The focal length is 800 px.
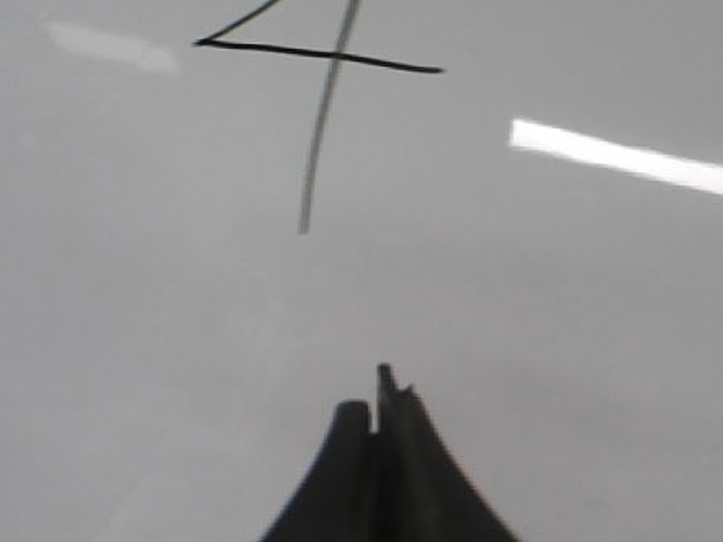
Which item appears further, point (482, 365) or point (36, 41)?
point (36, 41)

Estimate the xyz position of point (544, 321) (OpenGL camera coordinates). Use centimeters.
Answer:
(7.8, -2.1, -34.3)

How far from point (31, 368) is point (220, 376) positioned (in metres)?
0.100

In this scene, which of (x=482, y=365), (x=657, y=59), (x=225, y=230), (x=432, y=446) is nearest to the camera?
(x=432, y=446)

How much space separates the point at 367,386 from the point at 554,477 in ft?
0.293

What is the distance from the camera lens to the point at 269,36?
36.2cm

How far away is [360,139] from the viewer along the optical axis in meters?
0.355

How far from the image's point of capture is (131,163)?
1.255ft

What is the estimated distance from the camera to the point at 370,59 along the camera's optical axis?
1.154 ft

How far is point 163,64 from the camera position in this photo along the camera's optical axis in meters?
0.375

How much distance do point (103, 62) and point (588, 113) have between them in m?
0.226

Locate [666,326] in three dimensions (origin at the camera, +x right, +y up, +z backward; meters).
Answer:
(0.126, -0.023, -0.332)

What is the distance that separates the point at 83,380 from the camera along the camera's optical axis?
397 mm

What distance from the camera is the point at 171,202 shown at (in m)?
0.379

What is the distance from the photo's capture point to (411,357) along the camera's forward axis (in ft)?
1.176

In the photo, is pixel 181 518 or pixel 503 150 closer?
pixel 503 150

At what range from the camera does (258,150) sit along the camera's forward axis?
1.205 feet

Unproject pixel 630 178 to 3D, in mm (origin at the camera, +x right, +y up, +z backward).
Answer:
(111, 38, -330)

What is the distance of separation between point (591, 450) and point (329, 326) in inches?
4.92

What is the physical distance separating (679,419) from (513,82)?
6.14 inches

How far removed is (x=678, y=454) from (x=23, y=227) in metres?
0.319

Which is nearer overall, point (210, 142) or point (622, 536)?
point (622, 536)

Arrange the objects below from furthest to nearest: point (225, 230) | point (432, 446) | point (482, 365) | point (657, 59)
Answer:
point (225, 230) → point (482, 365) → point (657, 59) → point (432, 446)
